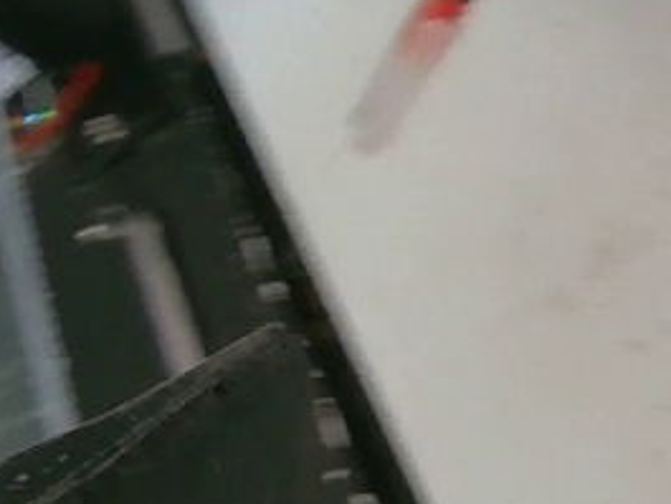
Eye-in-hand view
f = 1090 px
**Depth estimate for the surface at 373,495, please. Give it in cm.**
43.0 cm

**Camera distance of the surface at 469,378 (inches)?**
16.5 in

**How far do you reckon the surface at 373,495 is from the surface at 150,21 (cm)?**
32.1 cm

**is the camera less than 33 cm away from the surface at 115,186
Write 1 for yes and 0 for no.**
0

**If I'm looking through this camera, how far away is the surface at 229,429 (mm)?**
127 mm

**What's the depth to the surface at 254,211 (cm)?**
53.3 cm

